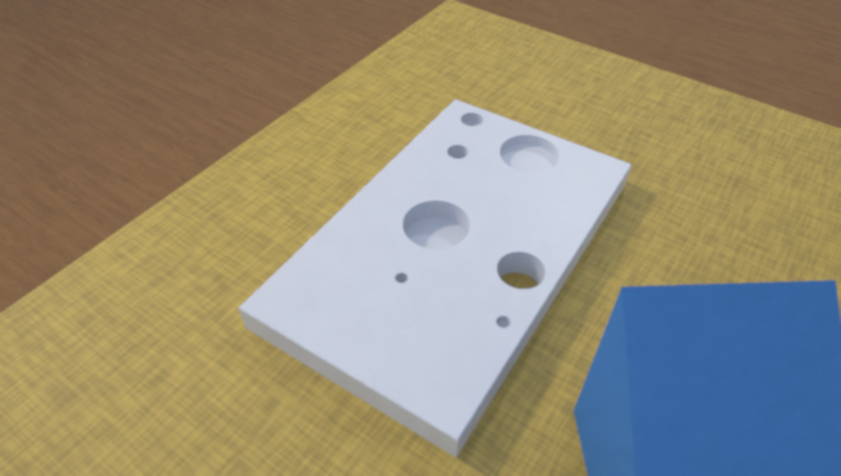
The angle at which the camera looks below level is 48°.
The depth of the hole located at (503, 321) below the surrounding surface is 4 millimeters.
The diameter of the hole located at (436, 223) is 34 millimeters.
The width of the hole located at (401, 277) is 6 millimeters.
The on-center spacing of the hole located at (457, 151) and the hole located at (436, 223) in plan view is 58 millimeters.
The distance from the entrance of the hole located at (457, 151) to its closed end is 9 millimeters.
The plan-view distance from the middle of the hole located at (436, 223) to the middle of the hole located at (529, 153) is 76 millimeters.
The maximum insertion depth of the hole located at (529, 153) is 7 millimeters.
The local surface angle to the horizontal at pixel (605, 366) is 90°.
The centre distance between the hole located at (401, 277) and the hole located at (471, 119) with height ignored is 126 millimeters.
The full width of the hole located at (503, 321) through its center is 6 millimeters.
